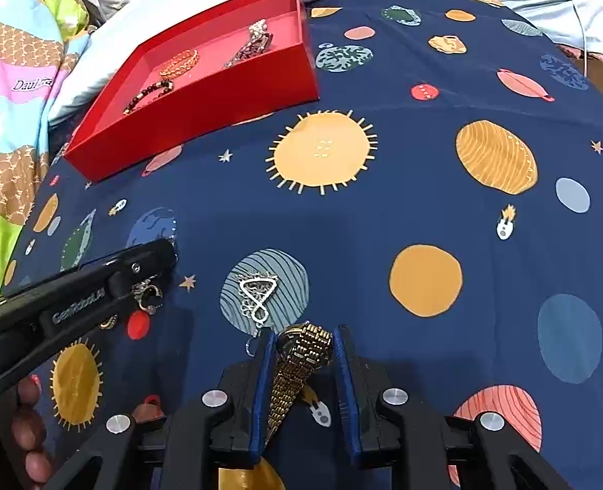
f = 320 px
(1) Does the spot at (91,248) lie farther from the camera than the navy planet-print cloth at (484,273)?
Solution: yes
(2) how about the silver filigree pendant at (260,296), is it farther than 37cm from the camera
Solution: no
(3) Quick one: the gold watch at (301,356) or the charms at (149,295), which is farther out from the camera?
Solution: charms
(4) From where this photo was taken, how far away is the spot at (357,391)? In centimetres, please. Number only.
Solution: 8.1
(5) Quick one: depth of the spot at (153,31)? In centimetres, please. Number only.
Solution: 40.6
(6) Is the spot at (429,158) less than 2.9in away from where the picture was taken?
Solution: no
